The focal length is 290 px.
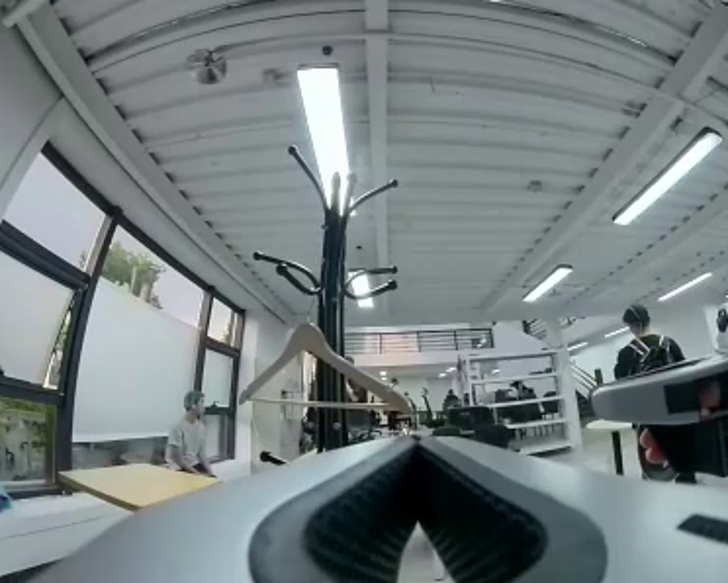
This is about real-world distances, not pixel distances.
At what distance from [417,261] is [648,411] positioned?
11.828 feet

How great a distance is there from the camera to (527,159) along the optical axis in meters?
2.045

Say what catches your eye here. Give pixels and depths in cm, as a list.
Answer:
- rack [333,310]: 62.5 cm

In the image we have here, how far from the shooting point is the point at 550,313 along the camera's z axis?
4143 millimetres

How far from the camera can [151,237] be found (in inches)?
104.95

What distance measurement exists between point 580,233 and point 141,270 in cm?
466.4

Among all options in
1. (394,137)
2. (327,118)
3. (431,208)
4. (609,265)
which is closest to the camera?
(327,118)

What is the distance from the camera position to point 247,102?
172.2cm

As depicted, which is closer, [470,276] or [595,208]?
[595,208]

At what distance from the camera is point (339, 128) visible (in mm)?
1546

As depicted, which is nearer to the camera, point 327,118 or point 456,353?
point 327,118

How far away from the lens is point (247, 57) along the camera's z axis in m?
1.431

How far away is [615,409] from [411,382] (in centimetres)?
481.5

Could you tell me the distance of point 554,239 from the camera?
276.8 centimetres

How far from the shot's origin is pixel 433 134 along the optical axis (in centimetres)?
192.8

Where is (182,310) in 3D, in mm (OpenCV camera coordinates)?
(-2107, 202, 3265)

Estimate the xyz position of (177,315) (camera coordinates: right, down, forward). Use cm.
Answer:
(-212.9, 26.2, 317.5)

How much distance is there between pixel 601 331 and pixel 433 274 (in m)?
3.080
